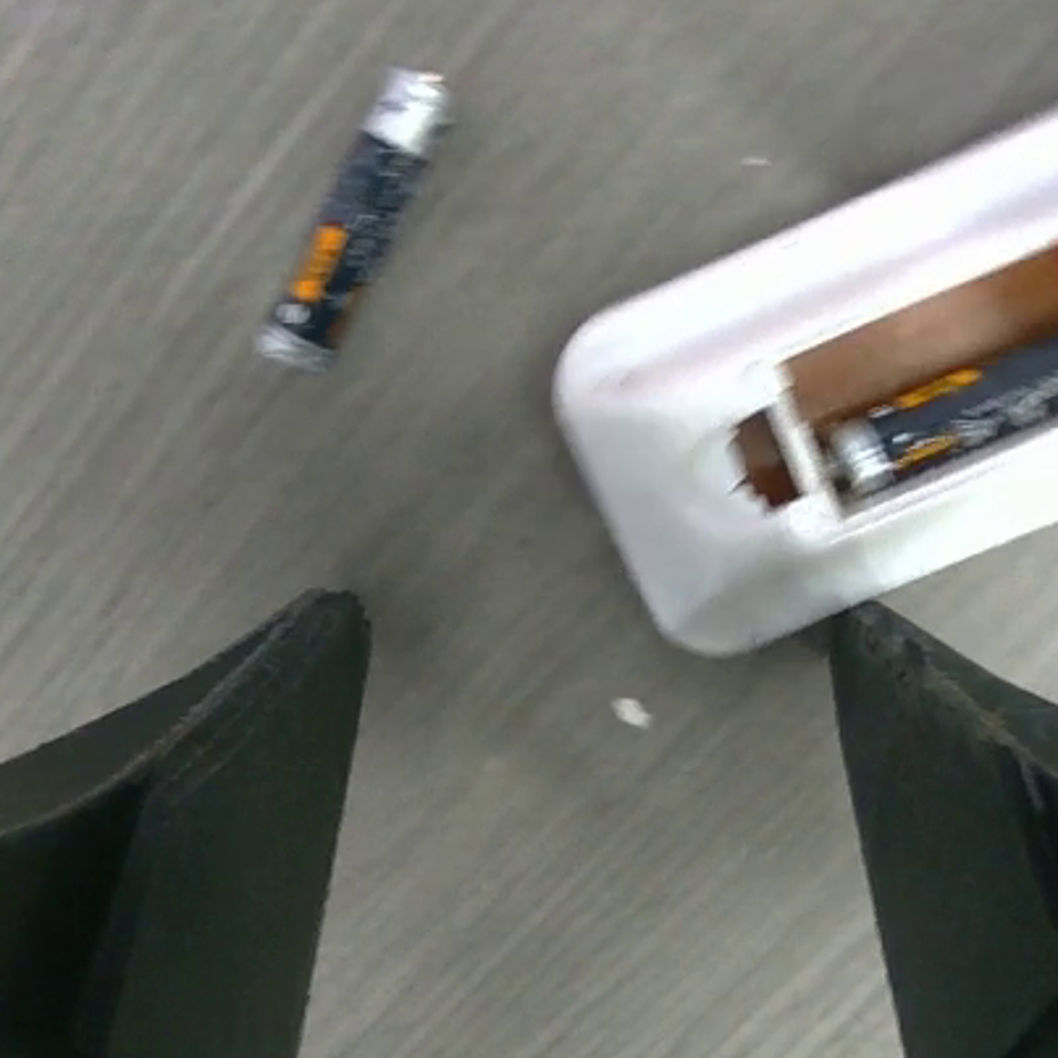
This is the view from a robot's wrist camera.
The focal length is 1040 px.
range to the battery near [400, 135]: 13.2 cm
